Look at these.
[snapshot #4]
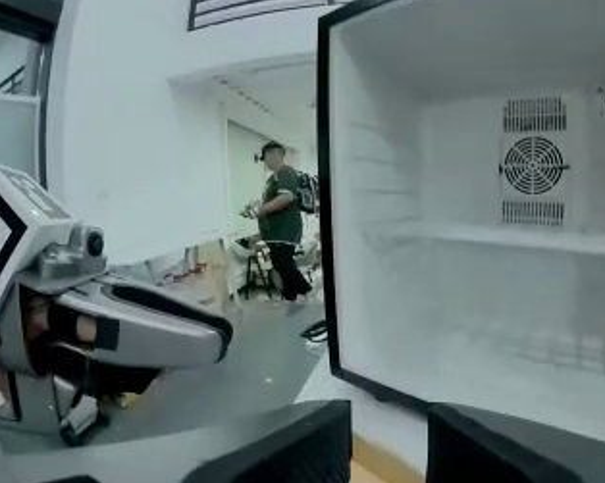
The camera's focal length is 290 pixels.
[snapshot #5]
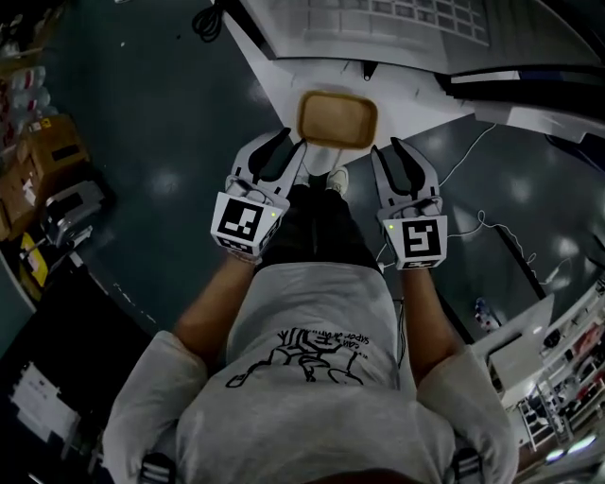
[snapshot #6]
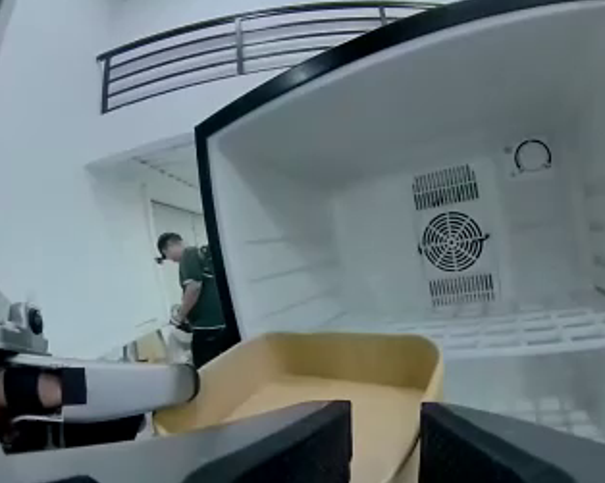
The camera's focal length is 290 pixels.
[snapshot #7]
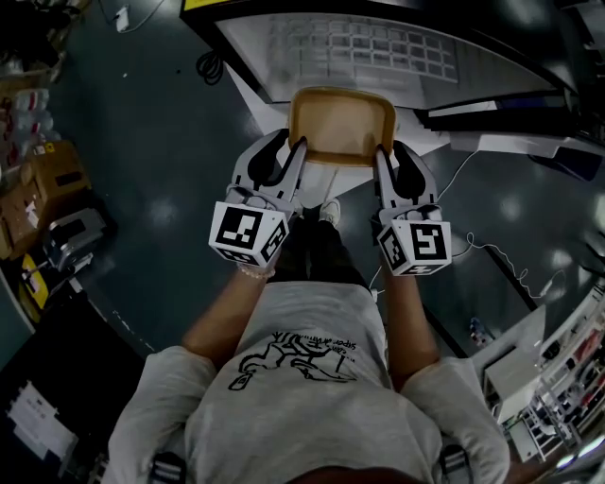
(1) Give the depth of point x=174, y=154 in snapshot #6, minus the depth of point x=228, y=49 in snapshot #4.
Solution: 61.2 centimetres
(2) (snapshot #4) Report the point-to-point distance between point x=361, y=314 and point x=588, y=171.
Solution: approximately 36.1 centimetres
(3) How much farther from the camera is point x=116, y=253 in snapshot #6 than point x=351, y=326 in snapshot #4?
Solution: 300.1 centimetres
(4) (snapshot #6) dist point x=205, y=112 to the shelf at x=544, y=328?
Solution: approximately 309.7 centimetres
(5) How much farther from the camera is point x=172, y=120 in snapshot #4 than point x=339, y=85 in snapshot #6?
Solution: 302.2 centimetres
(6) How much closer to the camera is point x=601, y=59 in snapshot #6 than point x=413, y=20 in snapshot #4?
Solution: 12.8 centimetres
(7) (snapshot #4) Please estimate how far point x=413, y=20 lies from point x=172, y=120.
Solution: approximately 357.6 centimetres
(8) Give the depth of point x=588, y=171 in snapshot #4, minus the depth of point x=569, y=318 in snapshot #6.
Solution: 6.6 centimetres
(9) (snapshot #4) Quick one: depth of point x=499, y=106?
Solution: approximately 33.9 centimetres
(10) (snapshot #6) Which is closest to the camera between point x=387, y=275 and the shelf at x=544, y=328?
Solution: the shelf at x=544, y=328
